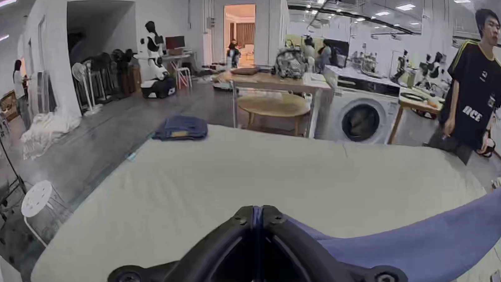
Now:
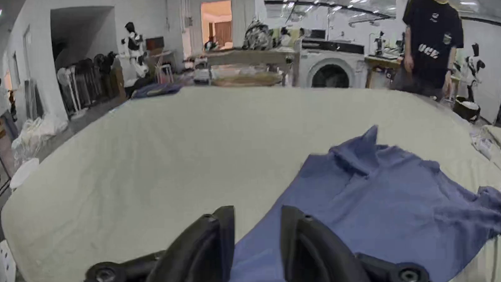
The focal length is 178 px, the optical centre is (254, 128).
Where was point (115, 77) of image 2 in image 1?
[132, 75]
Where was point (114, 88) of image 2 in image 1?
[130, 86]
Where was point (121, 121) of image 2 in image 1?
[147, 182]
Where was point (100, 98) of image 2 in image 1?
[116, 94]
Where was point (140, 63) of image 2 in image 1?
[159, 64]
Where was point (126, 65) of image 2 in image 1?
[145, 66]
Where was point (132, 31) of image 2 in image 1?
[153, 31]
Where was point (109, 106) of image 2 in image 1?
[125, 107]
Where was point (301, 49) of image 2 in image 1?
[336, 86]
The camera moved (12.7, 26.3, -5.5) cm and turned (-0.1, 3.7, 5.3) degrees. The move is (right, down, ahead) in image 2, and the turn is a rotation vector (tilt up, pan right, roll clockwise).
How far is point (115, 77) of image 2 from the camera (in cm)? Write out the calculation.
In image 1: (132, 75)
Lens distortion: too large to triangulate
Depth by eye ≈ 346.1 cm
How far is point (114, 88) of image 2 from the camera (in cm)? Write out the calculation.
In image 1: (130, 86)
Lens distortion: too large to triangulate
Depth by eye ≈ 346.6 cm
